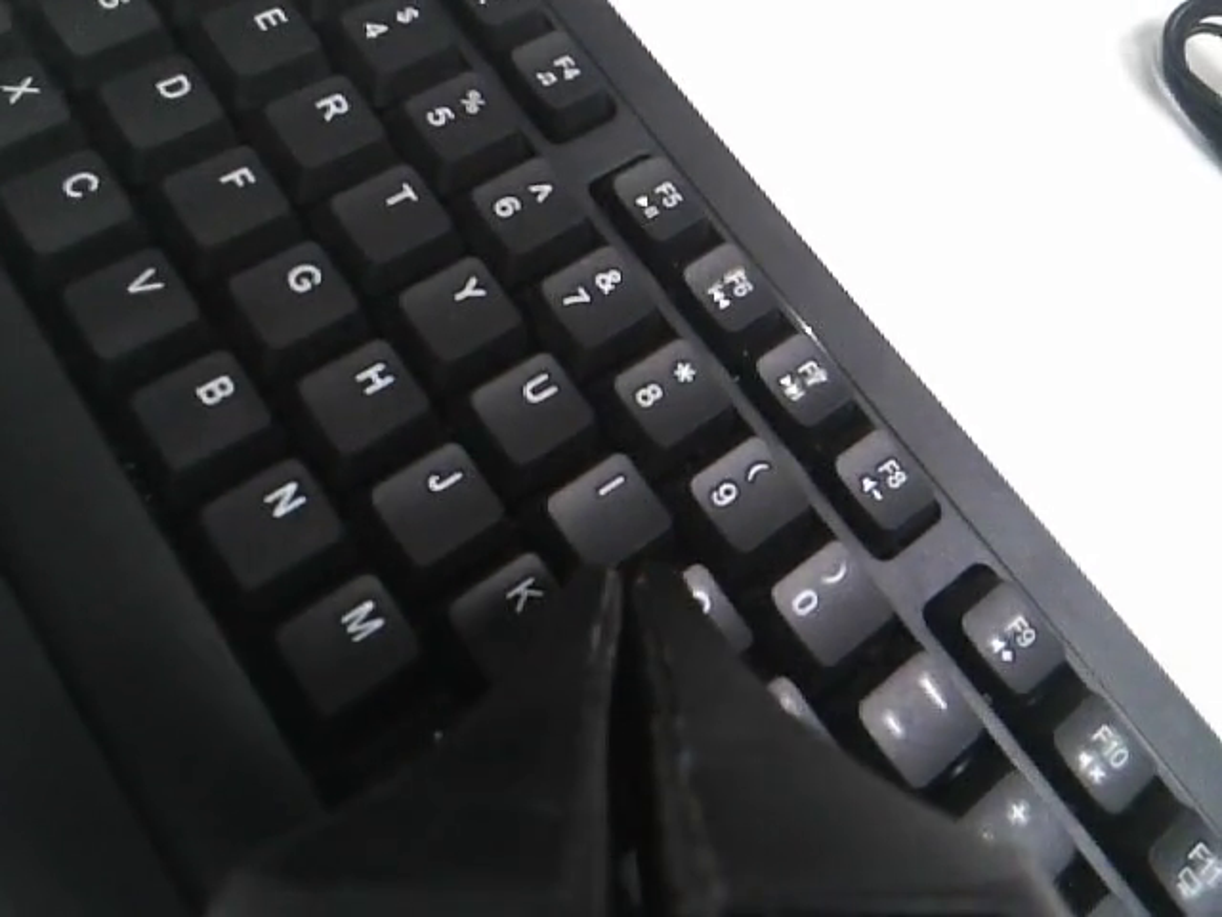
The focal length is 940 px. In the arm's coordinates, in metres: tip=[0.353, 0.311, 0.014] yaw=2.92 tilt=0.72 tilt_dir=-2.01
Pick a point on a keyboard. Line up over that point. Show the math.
Keyboard: at (405, 316)
Spot straight below the gripper: (610, 687)
Offset right in the image: about -0.031 m
Offset up in the image: about 0.052 m
Image right, in the arm's axes = (cos(yaw), sin(yaw)) = (cos(2.92), sin(2.92)) = (-0.976, 0.220)
Image up, in the arm's axes = (-sin(yaw), cos(yaw)) = (-0.220, -0.976)
Move = offset right * image right + offset up * image up = -0.031 * (-0.976, 0.220) + 0.052 * (-0.220, -0.976) = (0.019, -0.058) m
New position = tip + move = (0.353, 0.311) + (0.019, -0.058) = (0.372, 0.253) m
Length of the move = sqrt(0.019^2 + (-0.058)^2) = 0.061 m
Lined up before moving (within 0.02 m)? 0.061 >= 0.02, so no
